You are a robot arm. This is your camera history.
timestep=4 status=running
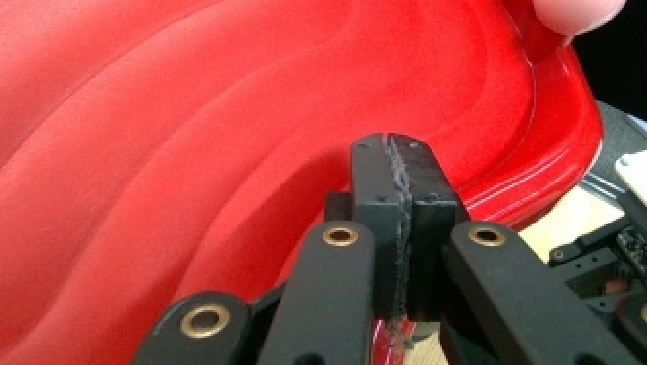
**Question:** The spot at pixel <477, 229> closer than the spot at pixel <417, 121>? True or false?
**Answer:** True.

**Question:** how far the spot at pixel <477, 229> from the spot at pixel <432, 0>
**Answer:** 12.2 centimetres.

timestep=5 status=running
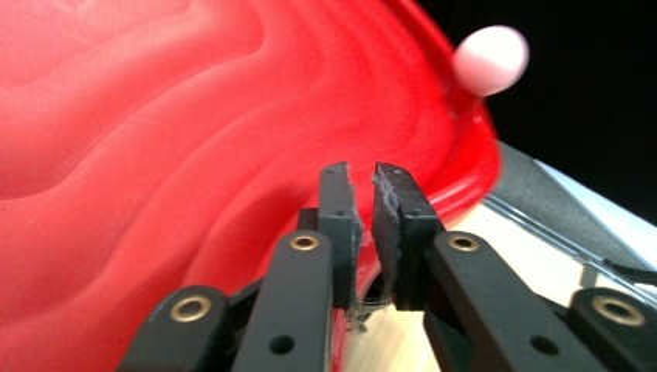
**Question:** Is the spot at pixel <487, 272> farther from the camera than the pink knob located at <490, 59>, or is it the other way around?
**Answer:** The pink knob located at <490, 59>.

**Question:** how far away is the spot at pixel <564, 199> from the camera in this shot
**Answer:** 138.3 centimetres.

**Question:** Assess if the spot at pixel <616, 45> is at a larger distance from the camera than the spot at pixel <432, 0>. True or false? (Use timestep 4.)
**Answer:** True.

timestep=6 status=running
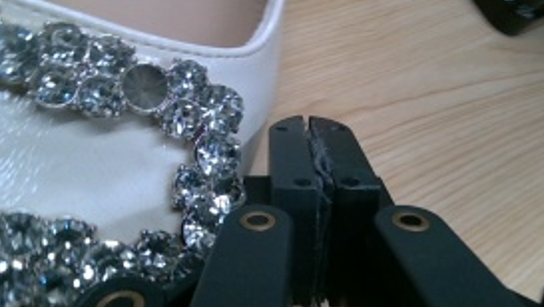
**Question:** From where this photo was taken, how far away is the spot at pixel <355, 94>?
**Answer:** 14.9 centimetres.

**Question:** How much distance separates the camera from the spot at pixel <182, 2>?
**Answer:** 12.2 centimetres.

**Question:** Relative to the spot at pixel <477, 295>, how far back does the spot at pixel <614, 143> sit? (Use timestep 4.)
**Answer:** 126.7 centimetres.

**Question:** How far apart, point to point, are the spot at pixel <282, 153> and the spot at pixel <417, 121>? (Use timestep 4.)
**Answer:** 4.9 centimetres.

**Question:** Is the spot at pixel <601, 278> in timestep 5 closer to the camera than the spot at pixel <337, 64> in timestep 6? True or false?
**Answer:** False.

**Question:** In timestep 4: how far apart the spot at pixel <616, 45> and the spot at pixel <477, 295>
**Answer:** 96.6 centimetres.

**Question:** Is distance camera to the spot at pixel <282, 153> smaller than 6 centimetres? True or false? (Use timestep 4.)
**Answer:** False.

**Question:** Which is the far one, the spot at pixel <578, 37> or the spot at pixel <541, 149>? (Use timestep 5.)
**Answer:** The spot at pixel <541, 149>.

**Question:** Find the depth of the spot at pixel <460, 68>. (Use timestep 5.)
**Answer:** 17.0 centimetres.

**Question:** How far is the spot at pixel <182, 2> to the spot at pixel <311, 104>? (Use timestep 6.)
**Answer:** 5.0 centimetres.

